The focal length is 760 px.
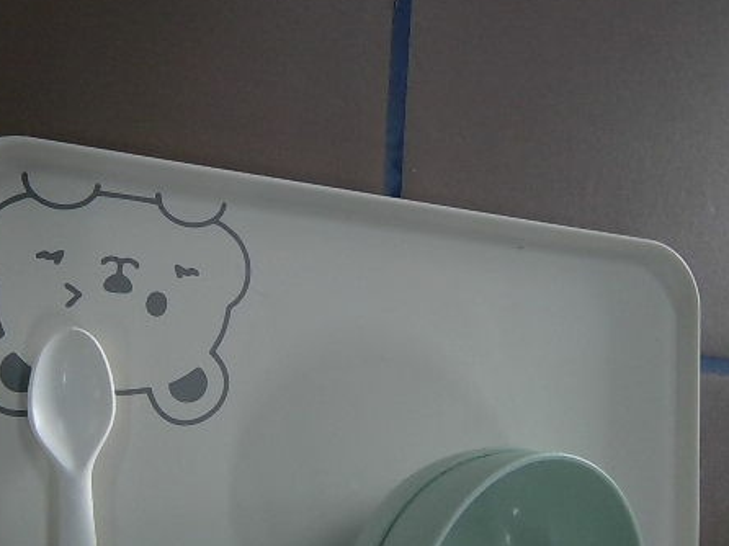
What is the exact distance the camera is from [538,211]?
405 millimetres

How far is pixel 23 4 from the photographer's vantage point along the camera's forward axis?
0.313 m

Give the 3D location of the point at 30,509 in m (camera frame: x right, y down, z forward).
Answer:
(-0.131, 0.093, 0.290)

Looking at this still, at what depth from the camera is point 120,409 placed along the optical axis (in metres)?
0.308

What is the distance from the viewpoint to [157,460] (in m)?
0.312

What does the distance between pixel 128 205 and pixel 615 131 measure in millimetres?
269

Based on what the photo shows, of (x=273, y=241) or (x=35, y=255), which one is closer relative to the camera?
(x=35, y=255)

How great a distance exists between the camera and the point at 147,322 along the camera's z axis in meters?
0.317

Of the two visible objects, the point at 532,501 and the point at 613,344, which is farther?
the point at 613,344

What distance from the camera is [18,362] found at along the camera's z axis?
295 millimetres

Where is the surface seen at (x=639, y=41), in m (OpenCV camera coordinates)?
(0.157, -0.132, 0.447)

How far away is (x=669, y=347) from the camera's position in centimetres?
42.7

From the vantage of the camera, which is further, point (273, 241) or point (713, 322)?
point (713, 322)

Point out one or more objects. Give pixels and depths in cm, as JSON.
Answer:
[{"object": "white plastic spoon", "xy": [72, 473], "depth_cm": 29.1}, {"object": "bear-print tray", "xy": [448, 308], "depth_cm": 37.5}]

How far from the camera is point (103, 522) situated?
30.0 centimetres

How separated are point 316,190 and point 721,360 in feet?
0.851

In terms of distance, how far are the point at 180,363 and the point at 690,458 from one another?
0.283m

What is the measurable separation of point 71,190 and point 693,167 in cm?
34.3
